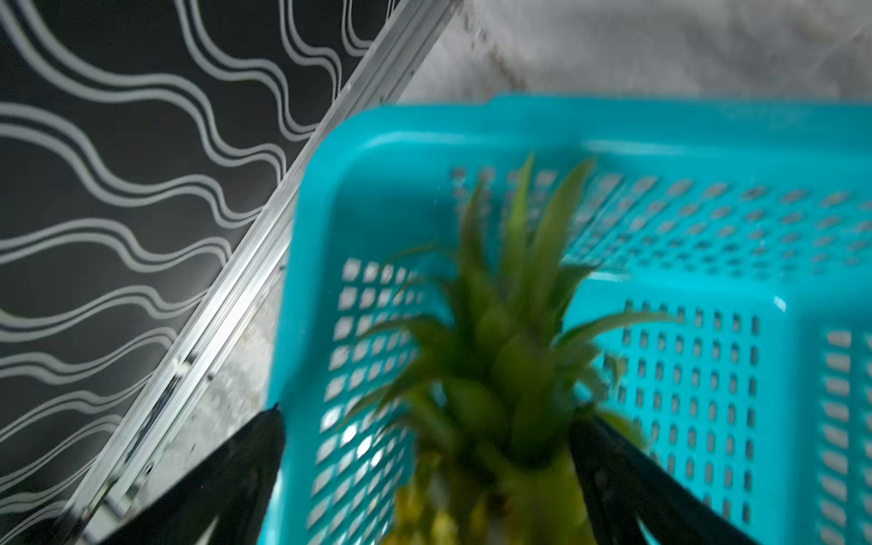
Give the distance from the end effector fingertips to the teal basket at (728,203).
0.126 m
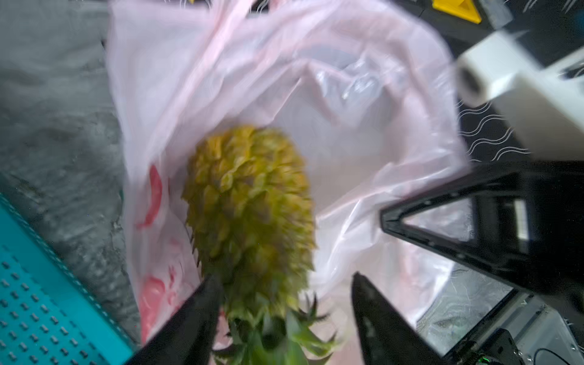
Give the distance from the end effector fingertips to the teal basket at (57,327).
0.283 m
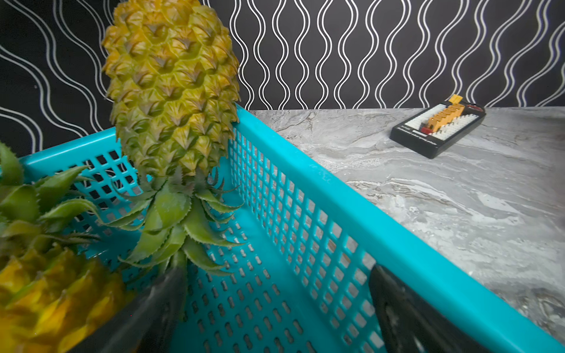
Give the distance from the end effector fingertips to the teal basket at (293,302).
0.087 m
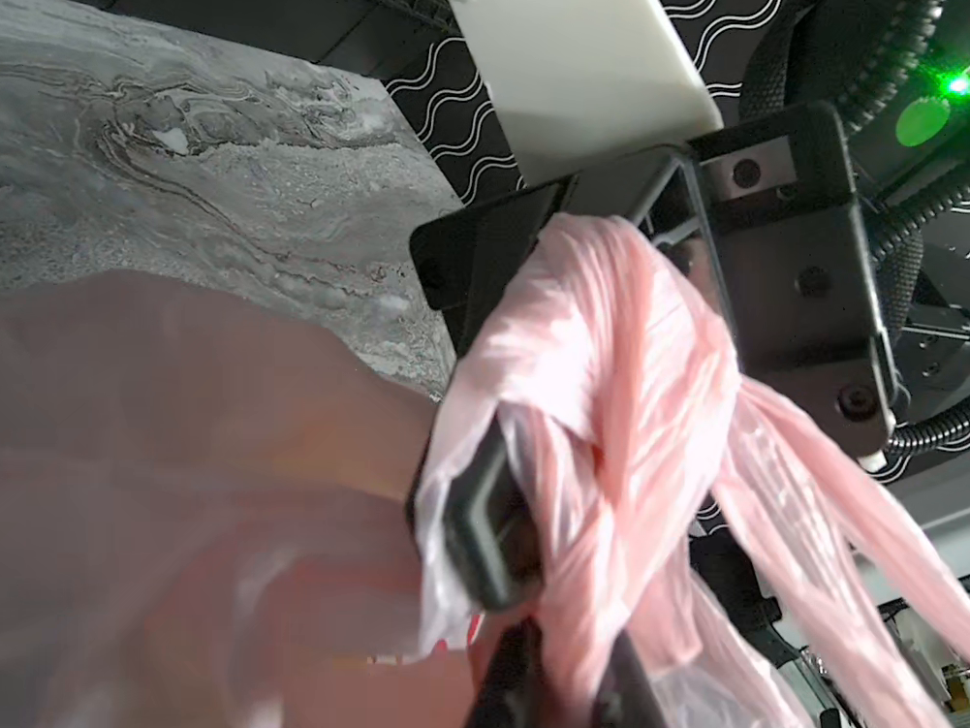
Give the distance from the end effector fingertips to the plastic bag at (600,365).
0.041 m
